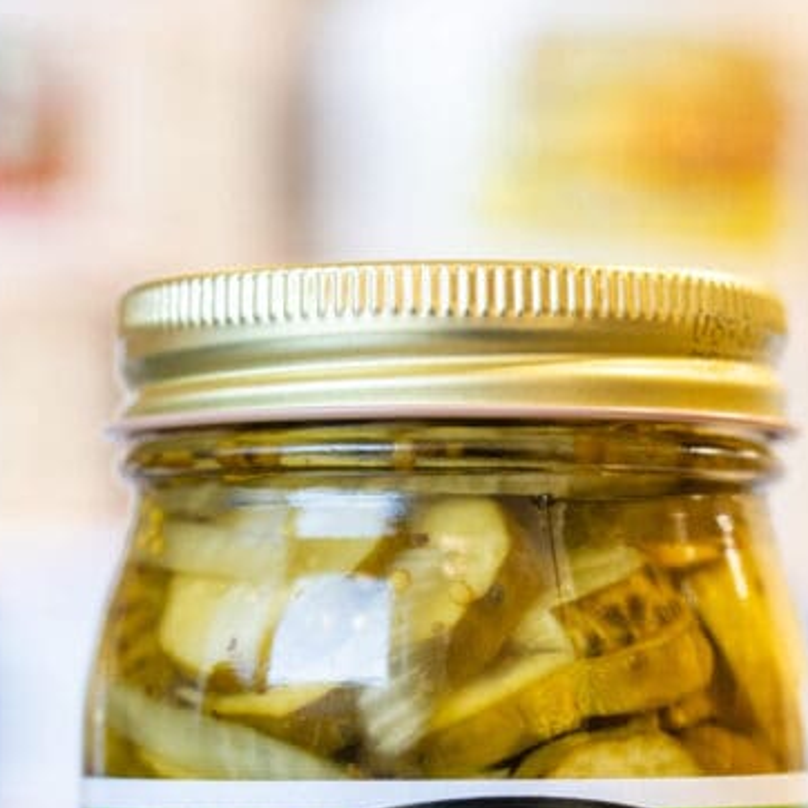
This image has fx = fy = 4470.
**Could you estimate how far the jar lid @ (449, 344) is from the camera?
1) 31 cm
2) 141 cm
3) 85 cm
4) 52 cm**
4) 52 cm

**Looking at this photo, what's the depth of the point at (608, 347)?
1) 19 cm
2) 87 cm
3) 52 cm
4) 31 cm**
3) 52 cm

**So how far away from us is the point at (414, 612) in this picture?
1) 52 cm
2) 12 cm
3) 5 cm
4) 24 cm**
1) 52 cm

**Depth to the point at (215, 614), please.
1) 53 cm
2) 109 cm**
1) 53 cm

